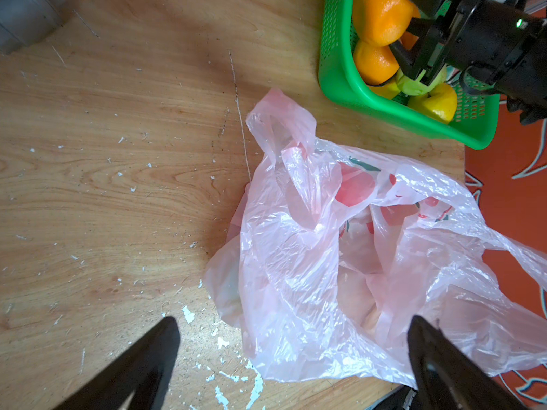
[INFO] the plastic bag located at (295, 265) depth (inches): 7.8
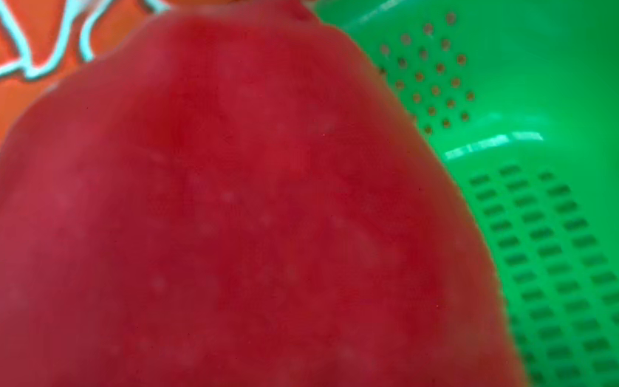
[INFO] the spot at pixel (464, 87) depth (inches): 8.6
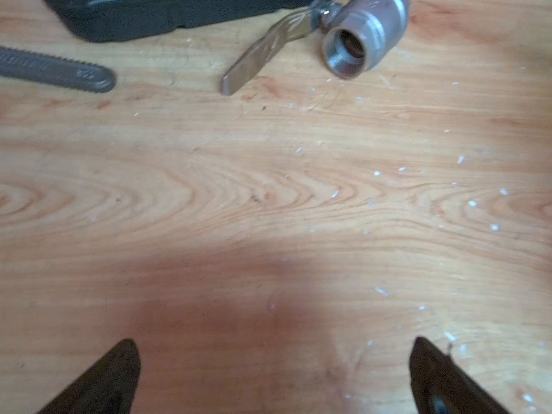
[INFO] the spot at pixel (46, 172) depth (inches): 6.3
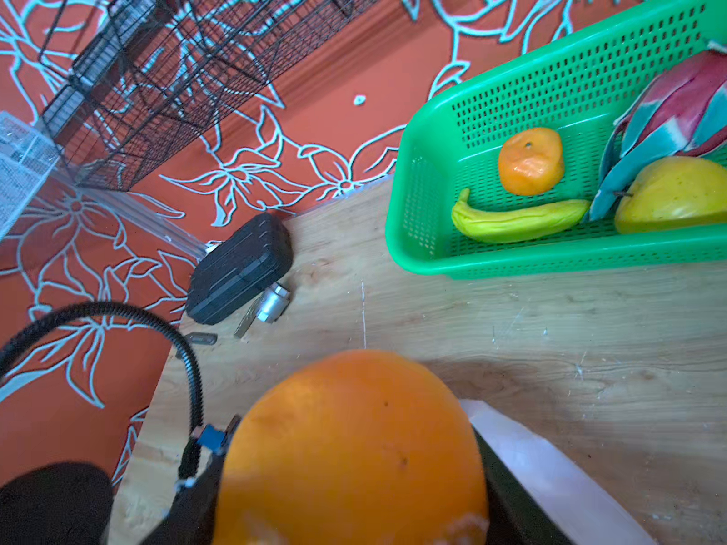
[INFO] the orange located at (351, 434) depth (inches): 2.6
